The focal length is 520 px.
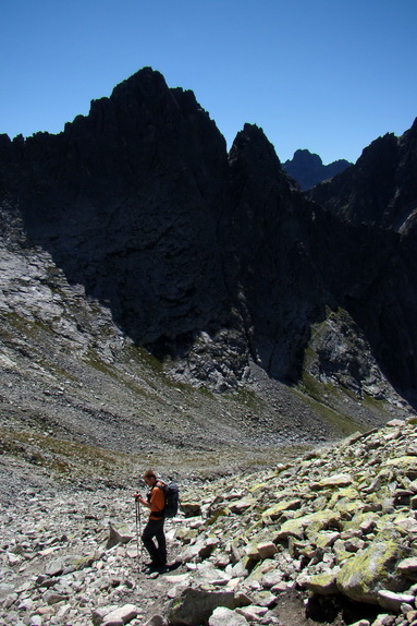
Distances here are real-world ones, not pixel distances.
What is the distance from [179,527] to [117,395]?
5676 cm

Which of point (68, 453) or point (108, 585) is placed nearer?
point (108, 585)

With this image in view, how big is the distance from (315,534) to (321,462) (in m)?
12.9

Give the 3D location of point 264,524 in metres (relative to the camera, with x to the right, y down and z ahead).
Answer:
(1.81, 6.90, 16.94)

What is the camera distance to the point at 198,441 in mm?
70873

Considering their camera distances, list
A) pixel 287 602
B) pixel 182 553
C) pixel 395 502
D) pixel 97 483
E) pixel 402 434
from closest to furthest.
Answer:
pixel 287 602, pixel 395 502, pixel 182 553, pixel 402 434, pixel 97 483

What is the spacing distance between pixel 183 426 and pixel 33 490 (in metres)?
44.0

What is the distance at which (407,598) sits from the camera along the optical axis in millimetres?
9333

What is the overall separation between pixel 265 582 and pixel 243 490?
14.1 meters

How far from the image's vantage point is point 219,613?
11.3 m

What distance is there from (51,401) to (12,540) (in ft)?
132

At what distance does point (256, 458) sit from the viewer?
6395 cm

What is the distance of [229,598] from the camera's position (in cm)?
1185

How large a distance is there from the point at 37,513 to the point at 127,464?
20.4m

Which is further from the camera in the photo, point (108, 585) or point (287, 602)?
point (108, 585)

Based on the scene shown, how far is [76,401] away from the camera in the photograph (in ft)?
217

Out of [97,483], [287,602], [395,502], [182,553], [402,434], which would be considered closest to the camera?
[287,602]

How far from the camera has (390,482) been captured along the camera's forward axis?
1634cm

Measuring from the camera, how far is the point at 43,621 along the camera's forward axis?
45.9 ft

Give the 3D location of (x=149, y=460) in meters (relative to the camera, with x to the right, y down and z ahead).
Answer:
(-6.11, 15.37, 53.82)

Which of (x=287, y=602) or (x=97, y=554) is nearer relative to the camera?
(x=287, y=602)

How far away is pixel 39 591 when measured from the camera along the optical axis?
16514 millimetres

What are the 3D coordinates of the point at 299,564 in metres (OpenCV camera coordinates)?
(2.22, 6.11, 12.59)
